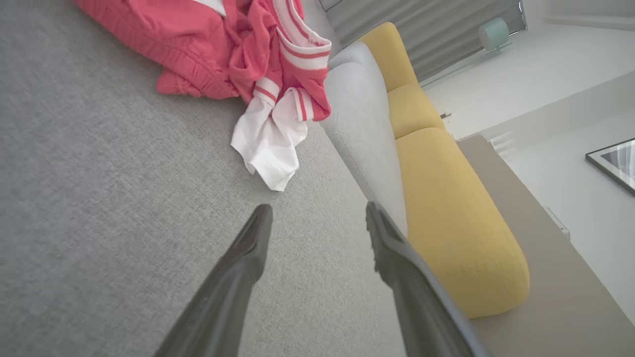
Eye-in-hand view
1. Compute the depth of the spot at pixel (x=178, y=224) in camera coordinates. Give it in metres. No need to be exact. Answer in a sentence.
The spot at pixel (x=178, y=224) is at a depth of 0.15 m.
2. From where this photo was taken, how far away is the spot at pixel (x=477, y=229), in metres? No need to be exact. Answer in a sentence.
Measured from the camera, the spot at pixel (x=477, y=229) is 0.85 m away.
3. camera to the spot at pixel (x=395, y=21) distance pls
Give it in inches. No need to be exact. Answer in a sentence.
Along the camera's viewing axis, the spot at pixel (x=395, y=21) is 119 in out.
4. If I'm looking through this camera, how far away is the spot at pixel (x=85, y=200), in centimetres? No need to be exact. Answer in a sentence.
The distance between the lens and the spot at pixel (x=85, y=200) is 11 cm.
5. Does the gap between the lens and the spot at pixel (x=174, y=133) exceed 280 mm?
No
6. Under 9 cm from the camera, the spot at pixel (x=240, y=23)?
No
